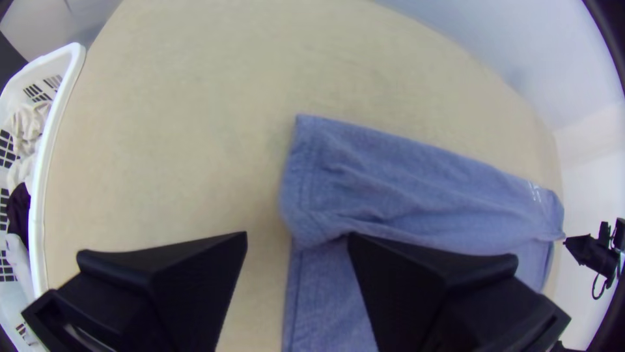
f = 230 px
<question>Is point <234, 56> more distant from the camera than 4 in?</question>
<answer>yes</answer>
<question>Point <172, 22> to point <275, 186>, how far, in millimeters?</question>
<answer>220 mm</answer>
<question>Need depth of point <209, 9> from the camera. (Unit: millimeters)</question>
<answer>188 mm</answer>
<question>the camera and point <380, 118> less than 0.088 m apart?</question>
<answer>no</answer>
